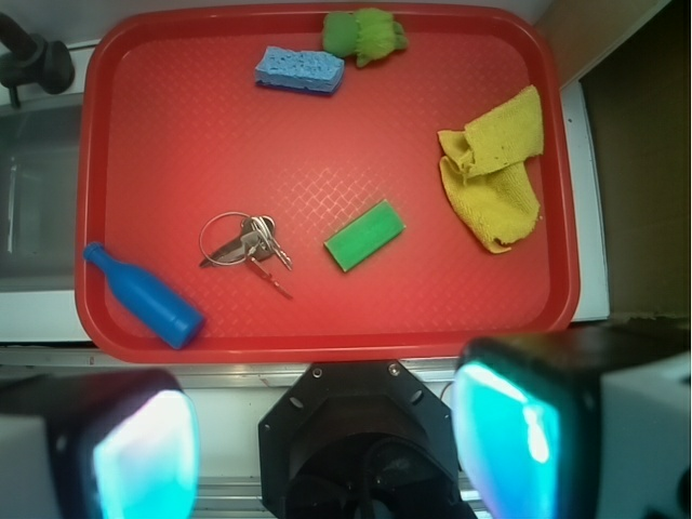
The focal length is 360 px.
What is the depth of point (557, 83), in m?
0.292
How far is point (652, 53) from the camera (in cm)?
23.3
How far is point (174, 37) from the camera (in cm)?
30.4
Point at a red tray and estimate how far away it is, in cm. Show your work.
Location: (185, 142)
Opposite edges: (79, 186), (569, 178)
Size in the image = √((569 - 79)² + (186 - 178)²) = 490 px
Physical size ≈ 40.4 cm
Depth = focal length · physical size / size in the image = 360 · 40.4 / 490 = 29.7 cm
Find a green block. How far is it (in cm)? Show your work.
Location: (364, 234)
Opposite edges: (333, 259), (396, 213)
Size in the image = √((396 - 333)² + (259 - 213)²) = 78 px
Physical size ≈ 6.1 cm
Depth = focal length · physical size / size in the image = 360 · 6.1 / 78 = 28.2 cm
